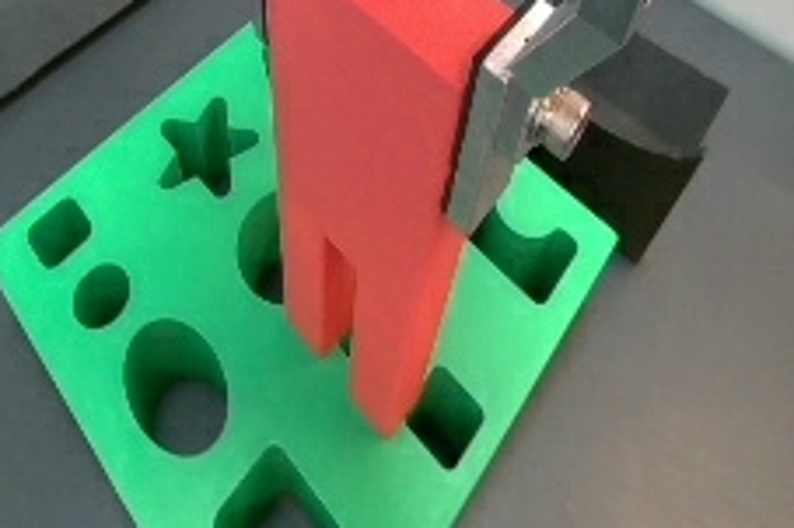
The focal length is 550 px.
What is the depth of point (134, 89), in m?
0.391
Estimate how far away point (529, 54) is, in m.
0.096
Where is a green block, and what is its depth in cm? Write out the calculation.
Position in the image: (145, 270)
Opposite edges: (29, 204), (481, 470)
Apparent span = sqrt((481 - 29)**2 + (470 - 204)**2) = 524 px
True span ~ 23.9 cm
Depth = focal length * true span / apparent span = 550 * 23.9 / 524 = 25.1 cm
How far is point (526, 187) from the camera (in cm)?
28.7
